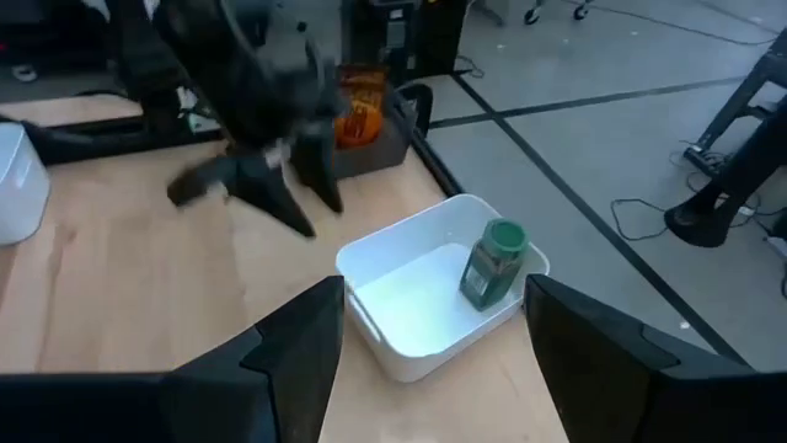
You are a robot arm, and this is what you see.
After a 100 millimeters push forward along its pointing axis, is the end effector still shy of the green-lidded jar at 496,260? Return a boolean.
True

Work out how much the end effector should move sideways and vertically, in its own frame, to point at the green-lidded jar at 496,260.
8.8 centimeters right, 11.6 centimeters down

